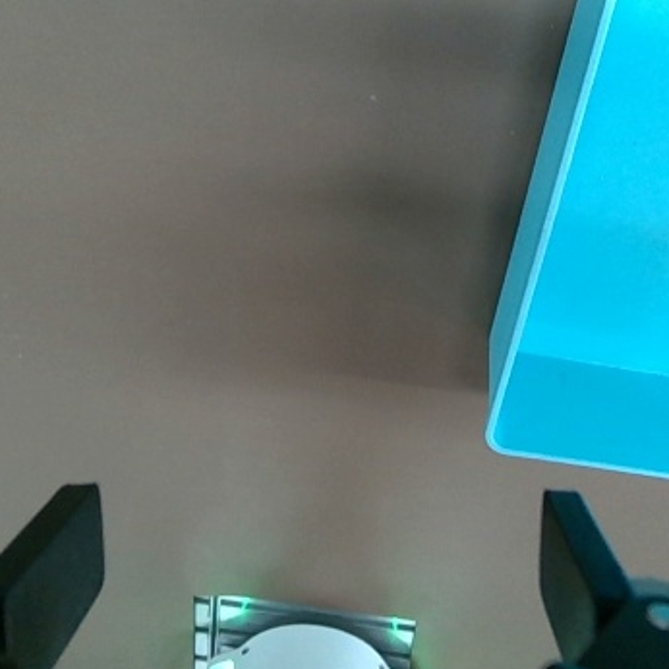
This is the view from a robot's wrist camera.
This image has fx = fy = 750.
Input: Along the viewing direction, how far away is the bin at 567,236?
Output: Estimated at 49.2 cm.
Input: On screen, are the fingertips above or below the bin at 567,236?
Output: In the shot, the fingertips are below the bin at 567,236.
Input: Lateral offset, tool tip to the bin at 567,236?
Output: Something like 13.8 cm to the right.
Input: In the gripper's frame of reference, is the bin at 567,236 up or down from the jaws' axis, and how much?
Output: I'd say 2.2 cm up.
